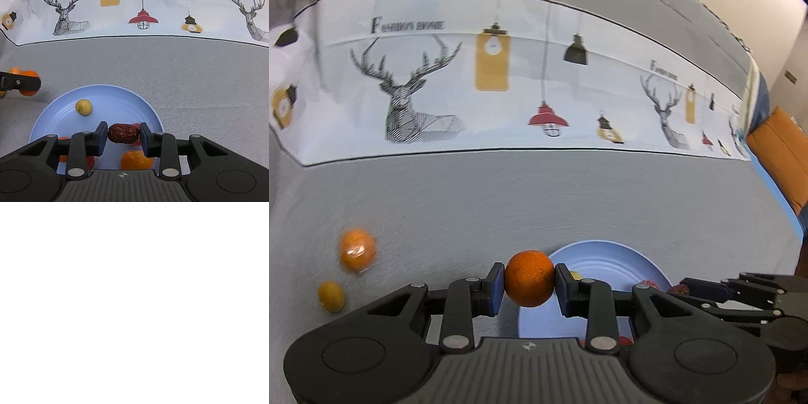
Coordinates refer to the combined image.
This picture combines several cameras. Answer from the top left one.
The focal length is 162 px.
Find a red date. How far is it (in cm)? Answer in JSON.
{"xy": [123, 134], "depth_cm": 13.8}
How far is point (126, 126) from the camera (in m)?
0.14
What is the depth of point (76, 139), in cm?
8.7
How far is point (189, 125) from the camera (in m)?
0.23
